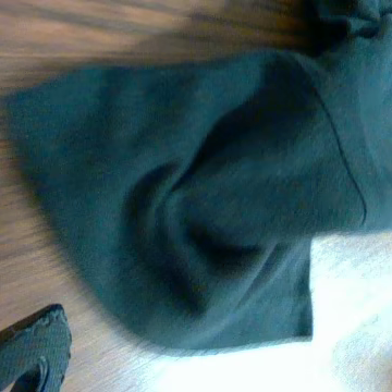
### What offset, measured in the gripper's frame, separates the fingertips from the sleeve @ (219, 218)?
Left by 0.3 in, then up by 0.1 in, then forward by 2.1 in

